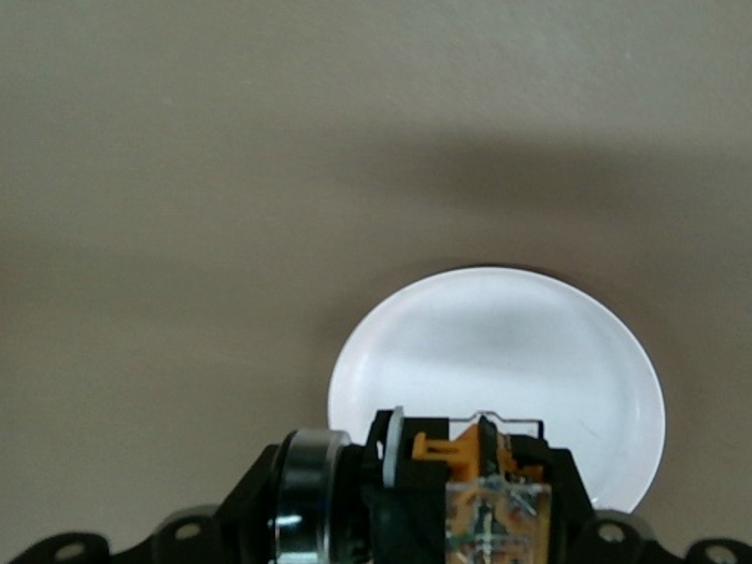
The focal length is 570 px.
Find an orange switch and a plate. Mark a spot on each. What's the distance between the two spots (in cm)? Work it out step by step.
Orange switch: pixel (452, 514), depth ≈ 12.5 cm
Plate: pixel (499, 354), depth ≈ 31.8 cm
Offset across the image ≈ 2.4 cm
Depth offset = 31.8 - 12.5 = 19.3 cm
Distance = √(offset across the image² + depth offset²) = √(2.4² + 19.3²) = 19.4 cm
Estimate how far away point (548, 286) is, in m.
0.297
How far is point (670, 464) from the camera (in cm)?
32.5
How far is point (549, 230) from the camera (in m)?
0.297
